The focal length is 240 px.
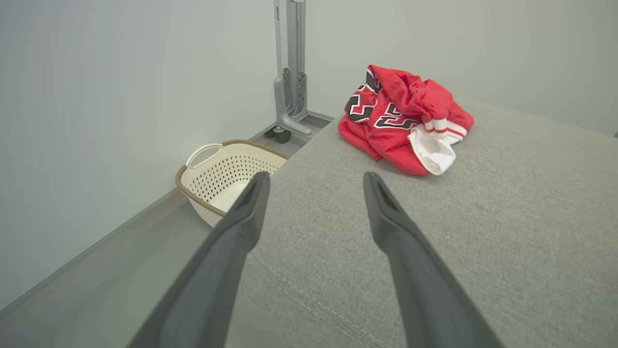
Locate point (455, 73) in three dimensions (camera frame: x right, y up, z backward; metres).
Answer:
(0.441, 0.281, -0.695)

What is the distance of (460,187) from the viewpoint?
253 millimetres

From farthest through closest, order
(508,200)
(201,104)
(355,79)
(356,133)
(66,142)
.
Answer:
(355,79) → (201,104) → (66,142) → (356,133) → (508,200)

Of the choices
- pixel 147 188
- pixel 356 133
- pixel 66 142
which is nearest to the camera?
pixel 356 133

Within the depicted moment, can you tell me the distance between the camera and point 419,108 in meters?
0.245

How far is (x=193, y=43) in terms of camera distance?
1.776ft

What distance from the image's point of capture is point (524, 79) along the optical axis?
61.6 cm

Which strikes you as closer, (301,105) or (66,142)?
(66,142)

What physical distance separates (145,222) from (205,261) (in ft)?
2.304

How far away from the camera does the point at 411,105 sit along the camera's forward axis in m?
0.251

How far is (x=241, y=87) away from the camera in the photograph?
0.717m

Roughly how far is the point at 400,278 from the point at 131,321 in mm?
589

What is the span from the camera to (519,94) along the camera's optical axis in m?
0.638

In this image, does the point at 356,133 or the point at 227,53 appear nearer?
the point at 356,133

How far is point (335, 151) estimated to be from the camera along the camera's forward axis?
0.324 m

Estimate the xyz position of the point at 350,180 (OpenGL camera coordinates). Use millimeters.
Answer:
(49, -15, -272)

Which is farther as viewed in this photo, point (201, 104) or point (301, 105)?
point (301, 105)

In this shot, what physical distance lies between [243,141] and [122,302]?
462 mm

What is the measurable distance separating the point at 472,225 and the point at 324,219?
13.9 cm

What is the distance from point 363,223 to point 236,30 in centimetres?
63.8

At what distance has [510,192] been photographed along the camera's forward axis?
245 millimetres

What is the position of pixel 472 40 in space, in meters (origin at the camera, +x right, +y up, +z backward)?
(0.455, 0.348, -0.633)

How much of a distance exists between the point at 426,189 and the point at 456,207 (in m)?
0.033
